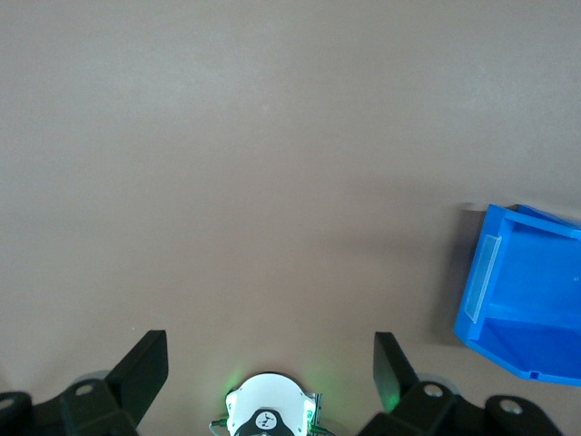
The camera sees the bin at (526, 291) at a depth of 0.603 meters.
The camera sees the spot at pixel (288, 53) at a depth of 0.549 meters.
The camera sees the spot at pixel (353, 96) at a depth of 0.558 meters.
The camera sees the spot at pixel (504, 49) at a depth of 0.524 meters.
The camera sees the spot at pixel (450, 213) at a depth of 0.589 meters.
The camera sees the spot at pixel (502, 130) at a depth of 0.551 meters.
The spot at pixel (347, 380) is at a depth of 0.686 meters.
